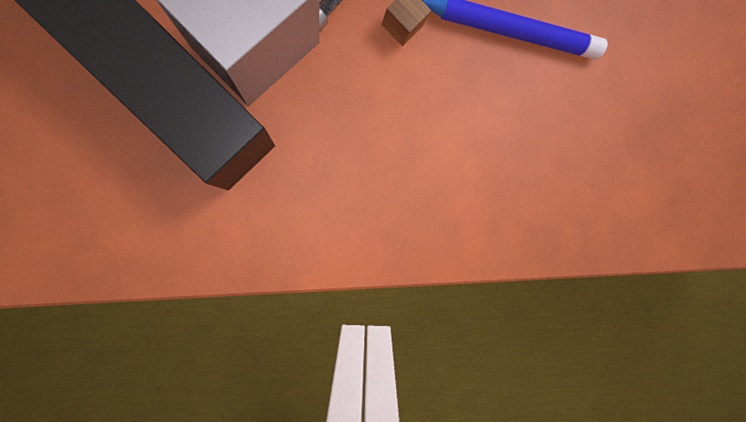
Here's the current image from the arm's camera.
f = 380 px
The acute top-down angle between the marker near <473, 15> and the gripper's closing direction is 8°.
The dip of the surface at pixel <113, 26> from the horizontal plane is 0°.
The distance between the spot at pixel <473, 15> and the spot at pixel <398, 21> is 5.5 centimetres.
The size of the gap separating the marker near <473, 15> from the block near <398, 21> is 0.5 centimetres.
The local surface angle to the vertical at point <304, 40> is 0°.
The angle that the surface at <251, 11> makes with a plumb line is 90°.
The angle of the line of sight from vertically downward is 8°.
